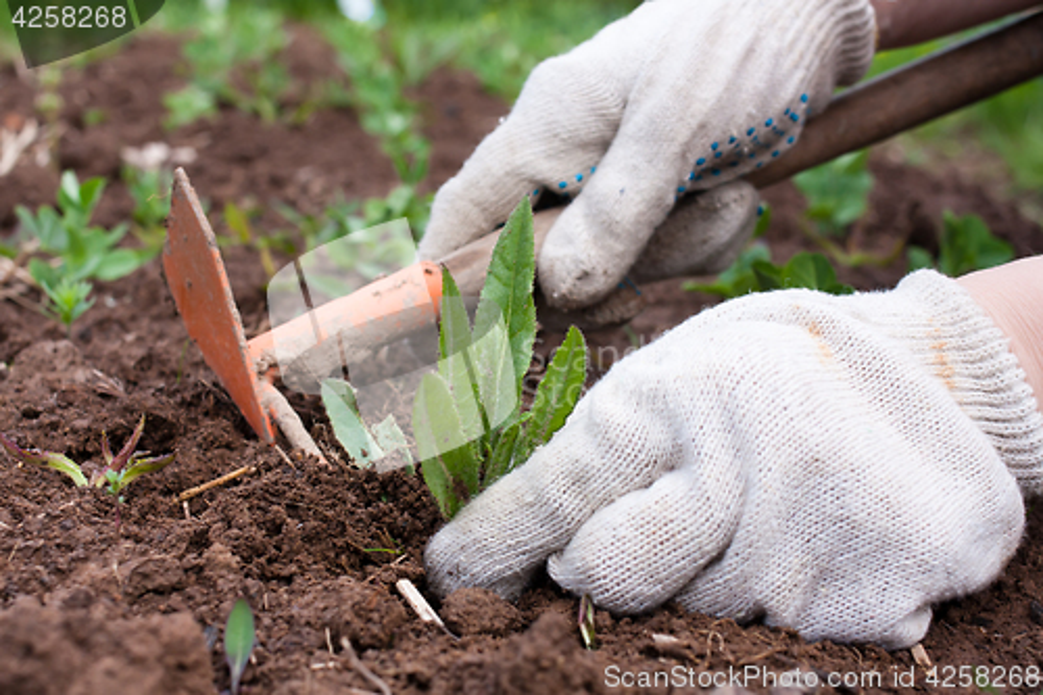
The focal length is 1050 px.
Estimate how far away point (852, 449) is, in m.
0.280
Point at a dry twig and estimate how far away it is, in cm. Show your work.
Position in the image: (215, 483)
Edges: (178, 499), (255, 468)
Span in the image = √((255 - 178)² + (499 - 468)²) = 83 px
True span ≈ 2.4 cm
Depth = focal length × true span / span in the image = 1050 × 2.4 / 83 = 30.4 cm
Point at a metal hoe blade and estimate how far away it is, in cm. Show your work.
Position in the image: (209, 303)
Edges: (174, 174), (265, 441)
Span in the image = √((265 - 174)² + (441 - 174)²) = 282 px
True span ≈ 8.7 cm
Depth = focal length × true span / span in the image = 1050 × 8.7 / 282 = 32.4 cm
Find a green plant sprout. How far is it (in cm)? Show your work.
Position in the image: (474, 382)
Edges: (424, 478), (528, 203)
Span in the image = √((528 - 424)² + (478 - 203)²) = 294 px
True span ≈ 8.4 cm
Depth = focal length × true span / span in the image = 1050 × 8.4 / 294 = 30.0 cm
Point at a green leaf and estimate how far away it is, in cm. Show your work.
Position in the image: (512, 293)
Edges: (516, 397), (522, 199)
Span in the image = √((522 - 516)² + (397 - 199)²) = 198 px
True span ≈ 5.8 cm
Depth = focal length × true span / span in the image = 1050 × 5.8 / 198 = 30.8 cm
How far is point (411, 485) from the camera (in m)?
0.317
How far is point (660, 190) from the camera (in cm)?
36.4
